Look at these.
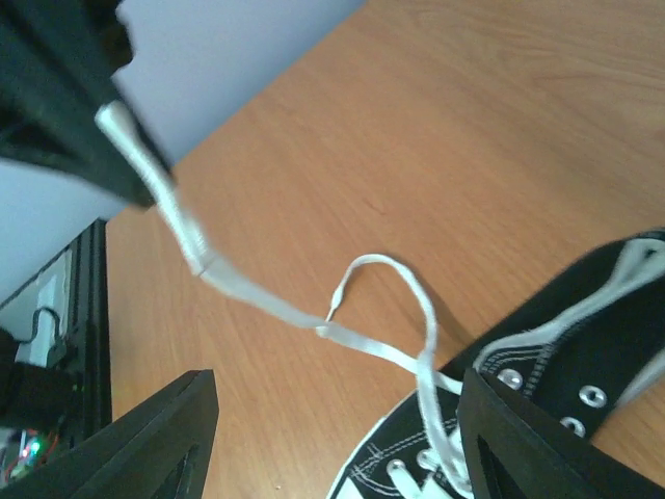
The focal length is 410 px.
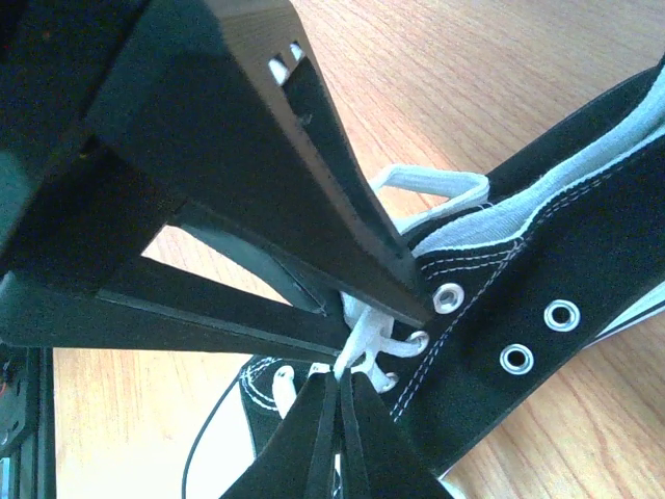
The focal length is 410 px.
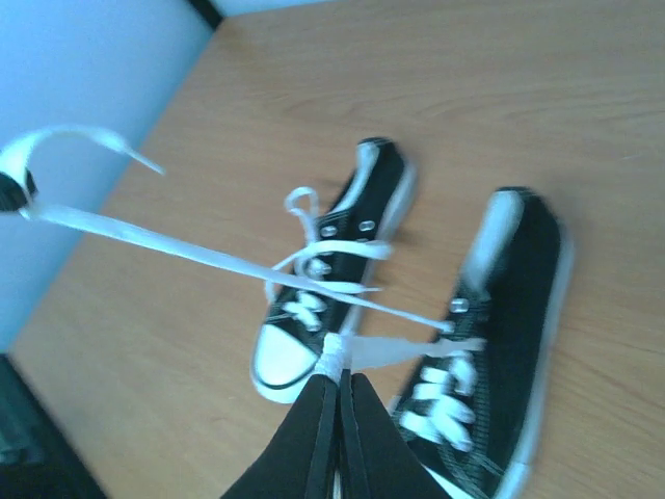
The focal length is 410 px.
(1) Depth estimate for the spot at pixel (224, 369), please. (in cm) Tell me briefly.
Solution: Looks like 42.0 cm.
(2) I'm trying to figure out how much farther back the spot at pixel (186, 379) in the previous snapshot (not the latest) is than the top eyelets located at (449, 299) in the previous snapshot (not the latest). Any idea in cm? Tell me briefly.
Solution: by 12.9 cm
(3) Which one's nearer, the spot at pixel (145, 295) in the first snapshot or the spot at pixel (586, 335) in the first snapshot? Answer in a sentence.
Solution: That's the spot at pixel (586, 335) in the first snapshot.
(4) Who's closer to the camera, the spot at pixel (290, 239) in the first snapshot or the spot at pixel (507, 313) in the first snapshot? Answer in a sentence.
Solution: The nearer one is the spot at pixel (507, 313) in the first snapshot.
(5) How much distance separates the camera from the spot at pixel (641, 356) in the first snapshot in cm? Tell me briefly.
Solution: 18.1 cm, roughly.
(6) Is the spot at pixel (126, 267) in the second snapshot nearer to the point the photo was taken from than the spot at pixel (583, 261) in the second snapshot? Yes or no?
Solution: yes
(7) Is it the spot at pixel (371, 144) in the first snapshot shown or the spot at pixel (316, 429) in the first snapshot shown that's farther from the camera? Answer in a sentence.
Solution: The more distant is the spot at pixel (371, 144) in the first snapshot shown.
